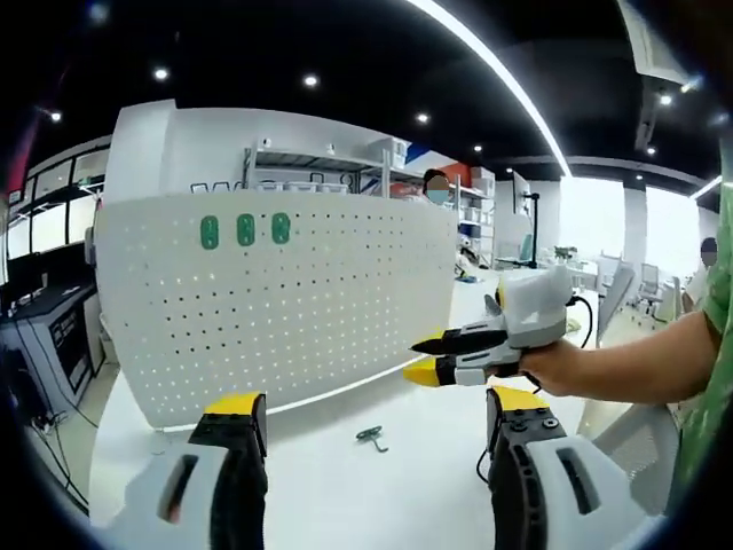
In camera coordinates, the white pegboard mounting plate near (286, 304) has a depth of 35.3 cm.
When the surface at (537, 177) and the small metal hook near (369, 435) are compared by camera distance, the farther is the surface at (537, 177).
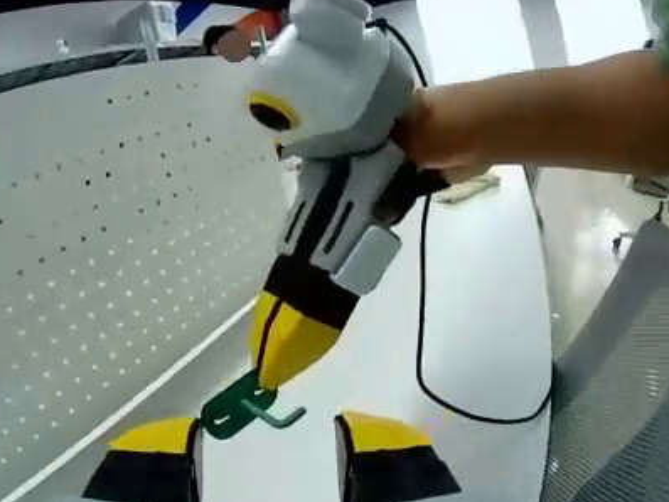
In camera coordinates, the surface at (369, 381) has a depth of 35.3 cm.
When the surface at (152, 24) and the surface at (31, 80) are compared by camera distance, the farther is the surface at (152, 24).
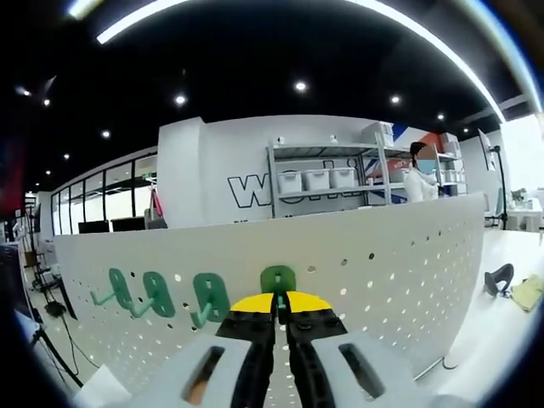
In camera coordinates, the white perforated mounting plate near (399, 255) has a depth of 12.9 cm.
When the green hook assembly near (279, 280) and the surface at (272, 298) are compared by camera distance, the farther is the green hook assembly near (279, 280).
